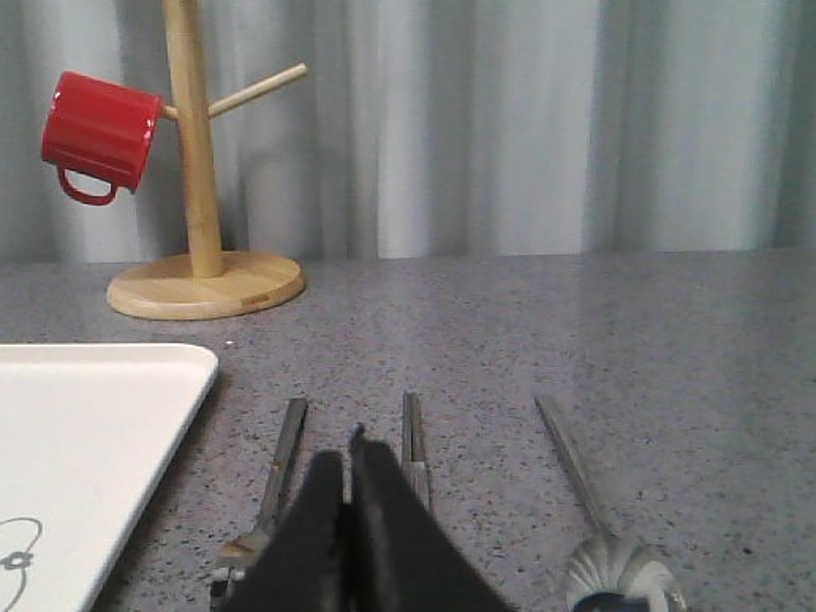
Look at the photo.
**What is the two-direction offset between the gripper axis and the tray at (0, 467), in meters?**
left by 0.157 meters / down by 0.128 meters

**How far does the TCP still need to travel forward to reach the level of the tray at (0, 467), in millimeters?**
205 millimeters

